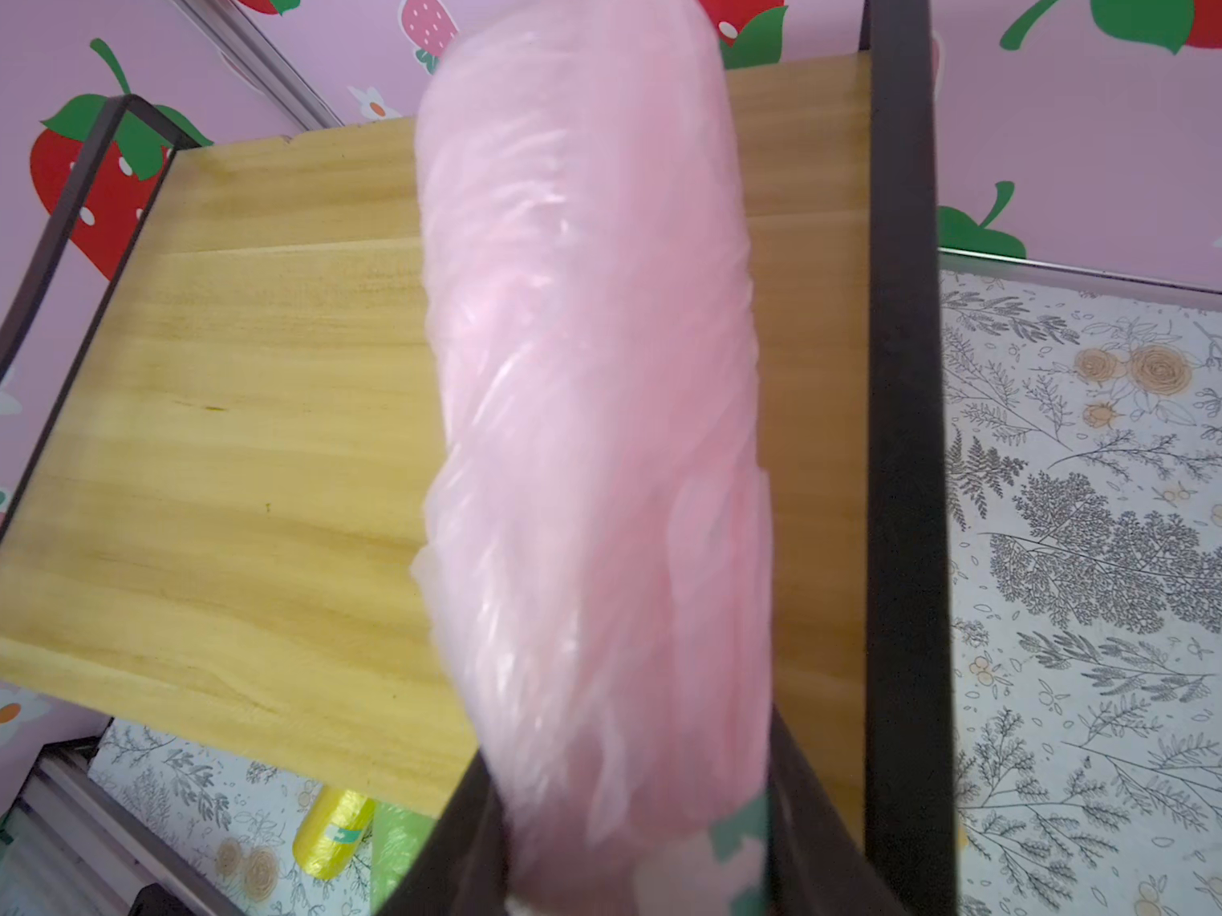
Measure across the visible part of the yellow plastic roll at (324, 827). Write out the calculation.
Actual size ≈ 4.8 cm
Opposite edges: (305, 817), (357, 845)
Size in pixels = √((357 − 305)² + (845 − 817)²) = 59 px
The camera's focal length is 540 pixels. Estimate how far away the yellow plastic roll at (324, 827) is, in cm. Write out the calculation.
Distance from the camera = focal length × actual size ÷ size in pixels = 540 × 4.8 ÷ 59 = 43.9 cm
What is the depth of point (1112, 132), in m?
0.355
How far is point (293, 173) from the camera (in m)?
0.203
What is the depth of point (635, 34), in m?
0.079
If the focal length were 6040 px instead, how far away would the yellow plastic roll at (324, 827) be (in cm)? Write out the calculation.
Distance from the camera = focal length × actual size ÷ size in pixels = 6040 × 4.8 ÷ 59 = 491.4 cm
